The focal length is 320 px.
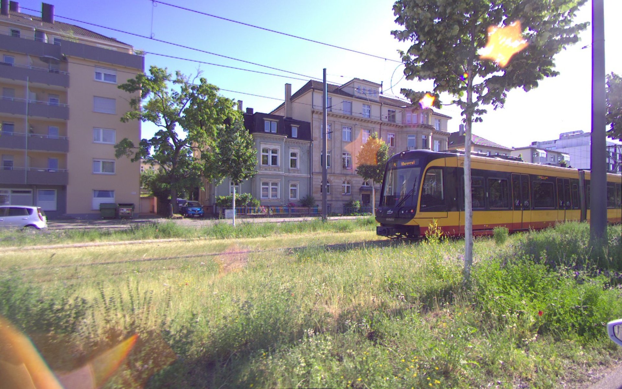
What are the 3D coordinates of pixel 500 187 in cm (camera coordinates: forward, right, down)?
(1354, 794, -38)

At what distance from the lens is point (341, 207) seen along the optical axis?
4510cm

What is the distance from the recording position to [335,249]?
9.05 meters

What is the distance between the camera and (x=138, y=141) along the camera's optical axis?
27.0 m

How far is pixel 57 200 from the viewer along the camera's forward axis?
2912 cm

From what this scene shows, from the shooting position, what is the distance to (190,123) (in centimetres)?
2850

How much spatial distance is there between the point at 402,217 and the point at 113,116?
30227 millimetres

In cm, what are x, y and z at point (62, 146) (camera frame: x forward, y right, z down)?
(2806, -2209, -428)

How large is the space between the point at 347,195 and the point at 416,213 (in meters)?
34.8

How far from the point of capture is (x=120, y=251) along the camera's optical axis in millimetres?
8643

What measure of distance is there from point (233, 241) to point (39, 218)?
12.8 meters

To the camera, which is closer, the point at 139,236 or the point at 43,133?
the point at 139,236

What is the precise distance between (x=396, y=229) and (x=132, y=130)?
28937mm

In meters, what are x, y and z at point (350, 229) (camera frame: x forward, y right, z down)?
(16.16, 1.90, 1.61)

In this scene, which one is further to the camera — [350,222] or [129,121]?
[129,121]

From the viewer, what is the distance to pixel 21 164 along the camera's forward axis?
2782 centimetres

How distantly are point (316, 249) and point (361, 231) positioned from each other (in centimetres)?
351

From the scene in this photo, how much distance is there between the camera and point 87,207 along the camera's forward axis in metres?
29.1

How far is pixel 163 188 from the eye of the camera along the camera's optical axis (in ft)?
115

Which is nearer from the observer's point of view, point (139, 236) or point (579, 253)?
point (579, 253)

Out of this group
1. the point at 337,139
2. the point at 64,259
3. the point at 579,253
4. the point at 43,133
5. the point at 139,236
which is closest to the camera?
the point at 579,253

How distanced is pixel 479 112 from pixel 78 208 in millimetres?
33622

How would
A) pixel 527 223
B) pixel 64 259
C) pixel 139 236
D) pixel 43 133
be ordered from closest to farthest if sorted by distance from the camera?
pixel 64 259
pixel 139 236
pixel 527 223
pixel 43 133
